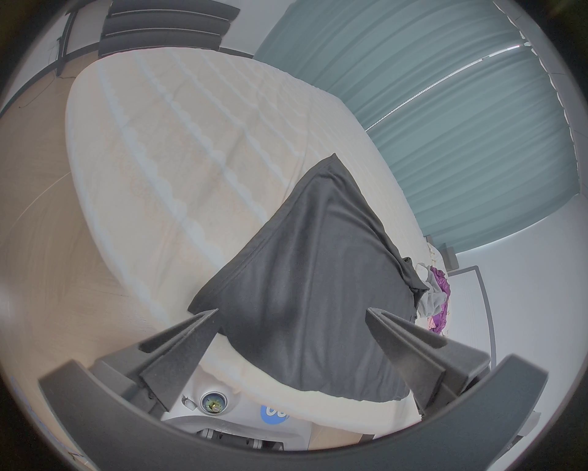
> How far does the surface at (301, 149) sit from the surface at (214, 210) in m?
0.224 m.
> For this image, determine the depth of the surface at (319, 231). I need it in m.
0.225 m.
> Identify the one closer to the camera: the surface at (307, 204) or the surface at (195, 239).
The surface at (195, 239).
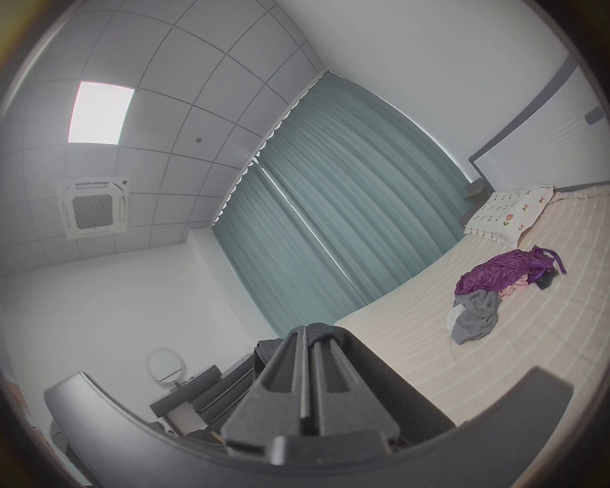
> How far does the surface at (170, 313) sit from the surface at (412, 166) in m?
3.599 m.
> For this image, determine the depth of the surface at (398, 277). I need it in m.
1.587 m.
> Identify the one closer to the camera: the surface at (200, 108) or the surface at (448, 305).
The surface at (448, 305).
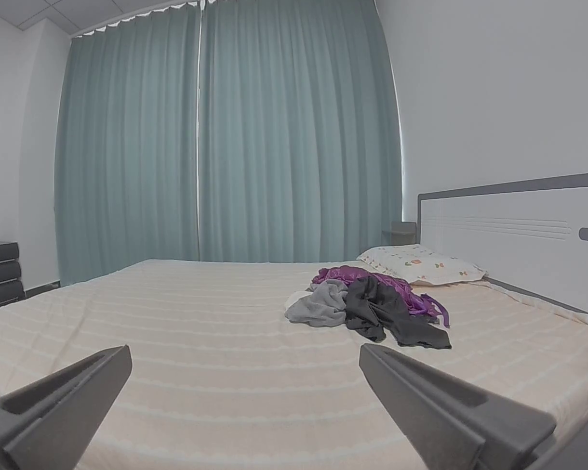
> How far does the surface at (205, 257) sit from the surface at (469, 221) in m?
1.819 m.
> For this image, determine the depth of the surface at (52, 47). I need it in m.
1.425 m.
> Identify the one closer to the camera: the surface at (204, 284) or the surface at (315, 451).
The surface at (315, 451).
